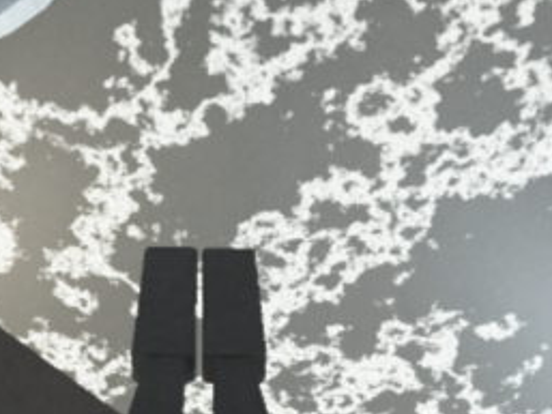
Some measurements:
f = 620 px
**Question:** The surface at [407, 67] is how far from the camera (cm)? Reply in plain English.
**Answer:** In camera coordinates, the surface at [407, 67] has a depth of 22.0 centimeters.

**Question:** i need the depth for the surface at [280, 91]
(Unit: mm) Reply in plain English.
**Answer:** In camera coordinates, the surface at [280, 91] has a depth of 219 millimeters.

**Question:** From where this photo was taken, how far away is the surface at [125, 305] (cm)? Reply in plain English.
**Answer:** The z-distance from the camera to the surface at [125, 305] is 26.7 centimeters.

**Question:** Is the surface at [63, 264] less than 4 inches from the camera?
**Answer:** no

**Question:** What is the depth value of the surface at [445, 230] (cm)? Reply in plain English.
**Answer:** The camera is separated from the surface at [445, 230] by 26.0 centimeters.

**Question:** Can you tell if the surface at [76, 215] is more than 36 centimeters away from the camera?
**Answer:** no

